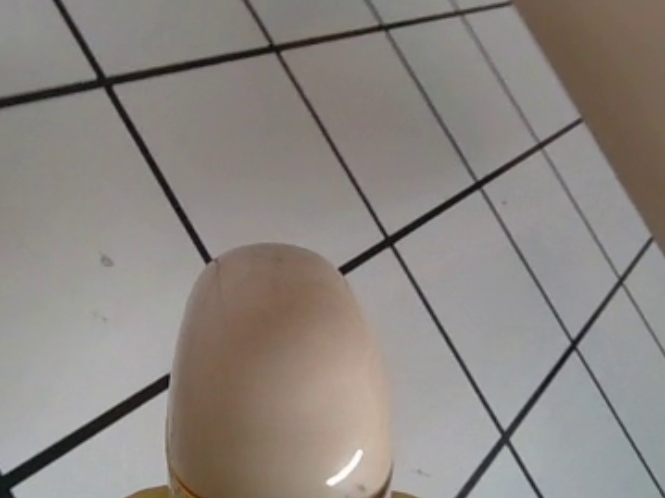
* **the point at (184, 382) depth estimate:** 6.9 centimeters
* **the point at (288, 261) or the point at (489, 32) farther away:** the point at (489, 32)
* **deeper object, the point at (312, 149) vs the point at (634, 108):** the point at (634, 108)
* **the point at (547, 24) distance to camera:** 61.1 centimeters
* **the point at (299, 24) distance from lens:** 35.1 centimeters
